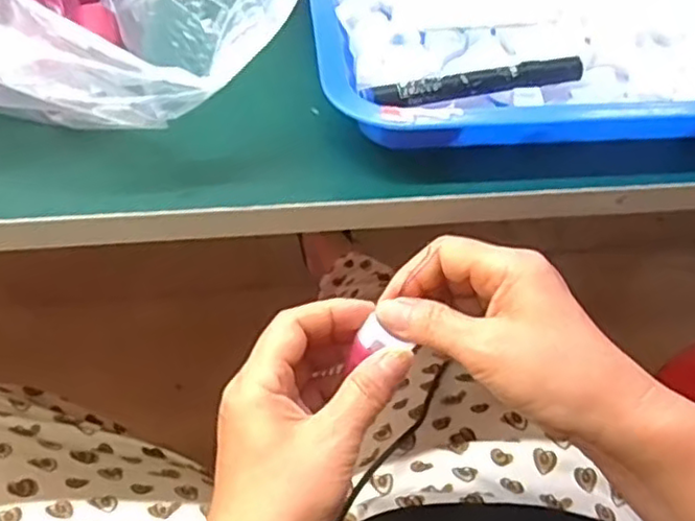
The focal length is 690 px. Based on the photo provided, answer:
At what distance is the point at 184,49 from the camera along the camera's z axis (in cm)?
38.5

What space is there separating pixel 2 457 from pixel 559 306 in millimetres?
427

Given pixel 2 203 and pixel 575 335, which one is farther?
pixel 2 203

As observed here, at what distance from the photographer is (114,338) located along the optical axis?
1332 millimetres

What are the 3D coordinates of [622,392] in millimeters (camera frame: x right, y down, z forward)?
(119, 57, 288)

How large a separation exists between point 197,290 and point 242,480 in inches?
42.52

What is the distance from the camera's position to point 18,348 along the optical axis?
126.8cm

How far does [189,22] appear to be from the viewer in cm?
39.6

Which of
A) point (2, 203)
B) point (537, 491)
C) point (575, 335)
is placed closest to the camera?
point (575, 335)

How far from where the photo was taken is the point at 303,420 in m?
0.301

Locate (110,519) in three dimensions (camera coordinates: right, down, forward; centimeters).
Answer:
(-16.2, 17.9, 47.5)

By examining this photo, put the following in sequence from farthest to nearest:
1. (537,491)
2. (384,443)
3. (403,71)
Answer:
(384,443)
(537,491)
(403,71)

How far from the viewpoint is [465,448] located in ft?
1.611

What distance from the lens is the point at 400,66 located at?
42.8cm

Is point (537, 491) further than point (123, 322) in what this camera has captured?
No

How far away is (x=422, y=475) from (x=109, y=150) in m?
0.294

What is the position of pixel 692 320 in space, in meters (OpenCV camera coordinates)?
(0.671, 0.116, 1.302)

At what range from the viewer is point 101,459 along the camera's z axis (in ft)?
1.756

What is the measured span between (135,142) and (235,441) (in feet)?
0.648

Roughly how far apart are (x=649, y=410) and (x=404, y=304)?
12.0 cm

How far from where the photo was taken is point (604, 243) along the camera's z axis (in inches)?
50.88

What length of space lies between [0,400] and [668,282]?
1.152m

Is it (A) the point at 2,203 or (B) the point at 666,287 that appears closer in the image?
(A) the point at 2,203
